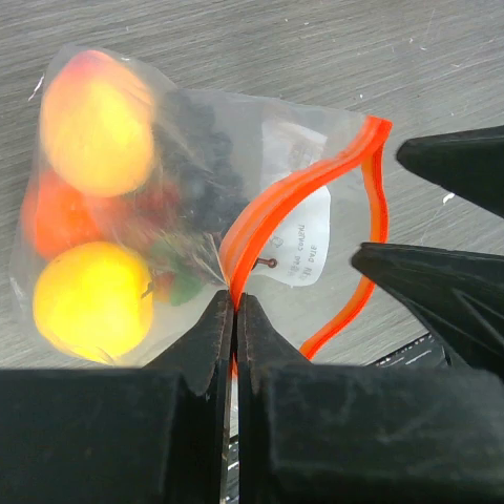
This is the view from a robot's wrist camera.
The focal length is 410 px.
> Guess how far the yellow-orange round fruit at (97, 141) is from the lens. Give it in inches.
Depth: 10 in.
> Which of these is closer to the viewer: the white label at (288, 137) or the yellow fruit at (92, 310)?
The yellow fruit is nearer the lens.
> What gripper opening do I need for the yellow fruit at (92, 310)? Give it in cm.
Approximately 8 cm.
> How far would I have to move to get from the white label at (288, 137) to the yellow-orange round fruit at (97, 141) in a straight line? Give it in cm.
About 20 cm, straight-line.
